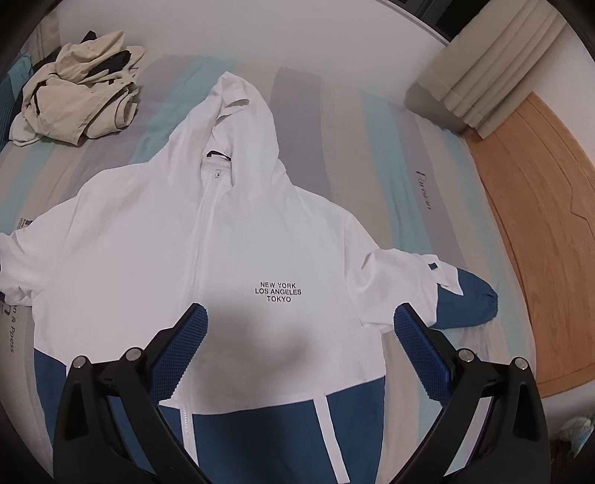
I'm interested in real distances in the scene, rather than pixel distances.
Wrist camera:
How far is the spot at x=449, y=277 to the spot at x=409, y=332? Straight line: 44.3 cm.
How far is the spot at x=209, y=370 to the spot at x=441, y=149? Straight line: 98.9 cm.
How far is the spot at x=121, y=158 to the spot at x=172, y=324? Straight line: 34.2 cm.
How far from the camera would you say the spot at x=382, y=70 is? Close to 64.9 cm.
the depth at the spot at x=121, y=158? 32.2 cm or so.
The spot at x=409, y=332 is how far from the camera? The spot at x=409, y=332 sits about 9.4 cm away.
